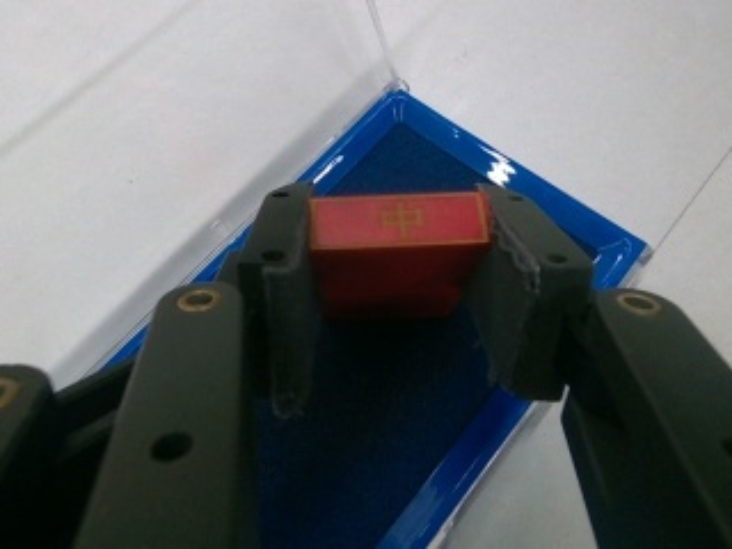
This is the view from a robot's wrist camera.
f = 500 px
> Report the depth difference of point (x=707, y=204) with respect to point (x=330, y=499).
Around 0.040 m
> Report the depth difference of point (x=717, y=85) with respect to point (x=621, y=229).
Around 0.037 m
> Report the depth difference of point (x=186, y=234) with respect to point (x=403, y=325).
Around 0.029 m
